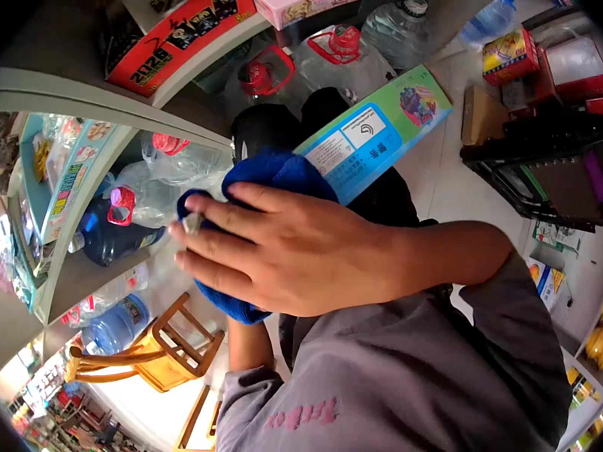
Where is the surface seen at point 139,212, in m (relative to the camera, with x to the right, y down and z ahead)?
(-0.483, -0.043, 0.563)

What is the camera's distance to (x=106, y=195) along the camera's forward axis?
50.3 cm

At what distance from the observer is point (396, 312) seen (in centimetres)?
30.1

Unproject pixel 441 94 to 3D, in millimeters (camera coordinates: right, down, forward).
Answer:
(163, -157, 204)

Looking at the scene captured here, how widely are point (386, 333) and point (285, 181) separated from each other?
8.24 inches

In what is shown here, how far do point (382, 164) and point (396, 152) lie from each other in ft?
0.070

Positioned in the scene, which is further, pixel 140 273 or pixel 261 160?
pixel 140 273

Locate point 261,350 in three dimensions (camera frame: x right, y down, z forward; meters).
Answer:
(-0.074, 0.224, 0.368)

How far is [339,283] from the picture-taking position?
6.25 inches

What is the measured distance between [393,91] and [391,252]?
16.7 cm

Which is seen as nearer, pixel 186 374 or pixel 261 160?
pixel 261 160

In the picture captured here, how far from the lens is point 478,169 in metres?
0.799

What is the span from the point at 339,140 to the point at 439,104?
140mm

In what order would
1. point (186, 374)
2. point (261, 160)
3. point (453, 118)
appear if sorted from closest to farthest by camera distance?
point (261, 160) → point (186, 374) → point (453, 118)

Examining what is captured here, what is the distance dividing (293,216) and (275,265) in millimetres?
35

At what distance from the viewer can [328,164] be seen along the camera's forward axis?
200 mm

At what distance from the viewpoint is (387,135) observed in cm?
20.3

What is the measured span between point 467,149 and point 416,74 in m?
0.885

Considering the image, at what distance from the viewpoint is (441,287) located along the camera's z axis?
0.330 m

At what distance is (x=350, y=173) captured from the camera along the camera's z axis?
0.204 meters

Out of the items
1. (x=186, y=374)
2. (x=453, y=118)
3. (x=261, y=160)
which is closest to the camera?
(x=261, y=160)

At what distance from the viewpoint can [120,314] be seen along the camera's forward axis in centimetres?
85.3
